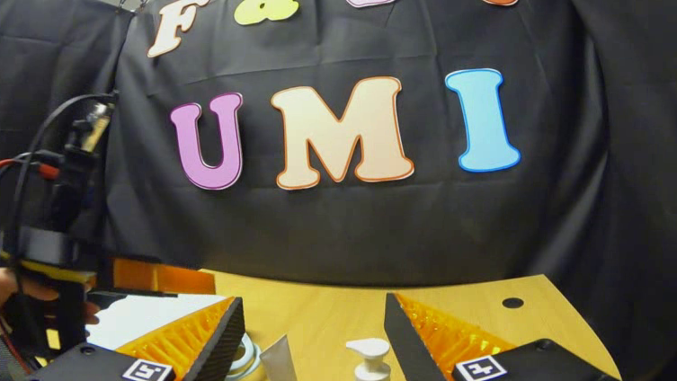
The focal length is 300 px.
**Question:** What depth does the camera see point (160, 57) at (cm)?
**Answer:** It's roughly 87.2 centimeters from the lens.

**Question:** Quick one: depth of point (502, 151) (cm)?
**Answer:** The depth is 66.9 centimeters.

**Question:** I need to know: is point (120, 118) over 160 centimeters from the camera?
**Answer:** no

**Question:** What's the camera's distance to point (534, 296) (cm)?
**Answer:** 56.2 centimeters or so.

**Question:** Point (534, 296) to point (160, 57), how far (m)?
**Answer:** Just about 1.555 meters.

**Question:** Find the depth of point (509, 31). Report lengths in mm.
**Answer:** Close to 662 millimeters.

